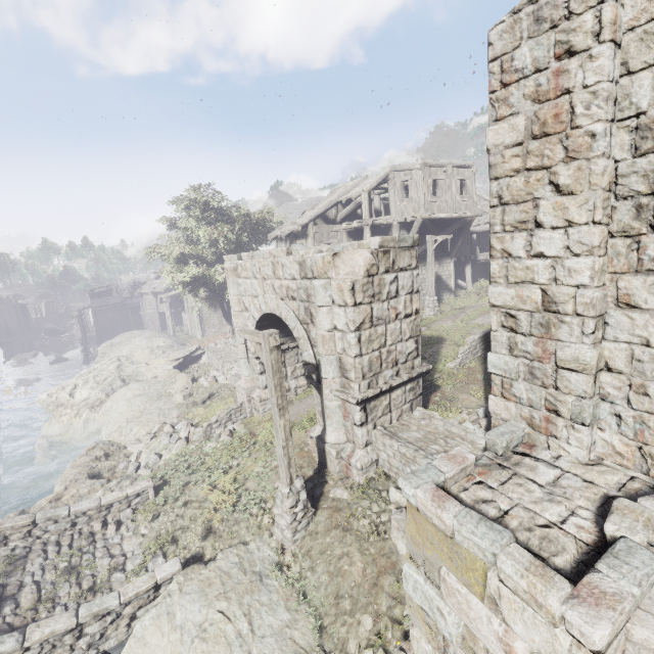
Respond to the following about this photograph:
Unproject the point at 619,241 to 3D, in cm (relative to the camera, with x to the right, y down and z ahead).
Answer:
(340, -99, 379)

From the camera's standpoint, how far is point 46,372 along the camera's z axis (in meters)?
41.3

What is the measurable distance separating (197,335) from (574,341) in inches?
1390

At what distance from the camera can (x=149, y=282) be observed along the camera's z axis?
47375mm

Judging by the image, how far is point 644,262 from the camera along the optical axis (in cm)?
366

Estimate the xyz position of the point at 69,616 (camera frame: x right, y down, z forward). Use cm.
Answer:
(-500, 563, 636)

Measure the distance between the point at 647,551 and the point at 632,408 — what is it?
180 cm

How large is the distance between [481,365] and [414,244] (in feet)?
21.8

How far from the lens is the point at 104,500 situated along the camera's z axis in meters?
9.70

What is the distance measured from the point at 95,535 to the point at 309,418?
6938 millimetres

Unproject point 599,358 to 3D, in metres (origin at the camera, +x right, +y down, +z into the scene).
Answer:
(3.37, 0.39, 4.05)

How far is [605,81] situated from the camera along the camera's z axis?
340cm

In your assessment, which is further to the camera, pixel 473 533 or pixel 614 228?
pixel 614 228

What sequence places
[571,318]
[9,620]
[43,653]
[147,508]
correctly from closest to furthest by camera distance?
1. [571,318]
2. [43,653]
3. [9,620]
4. [147,508]

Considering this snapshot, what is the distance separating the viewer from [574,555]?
10.3 ft

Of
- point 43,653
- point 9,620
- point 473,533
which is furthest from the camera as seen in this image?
point 9,620

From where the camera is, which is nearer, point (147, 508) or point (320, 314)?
point (320, 314)

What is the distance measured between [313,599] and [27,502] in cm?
1465

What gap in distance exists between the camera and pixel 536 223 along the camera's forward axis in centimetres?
420

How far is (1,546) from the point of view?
27.6ft

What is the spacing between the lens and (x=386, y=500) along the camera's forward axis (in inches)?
300

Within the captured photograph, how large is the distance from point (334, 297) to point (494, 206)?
4119mm

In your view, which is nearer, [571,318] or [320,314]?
[571,318]
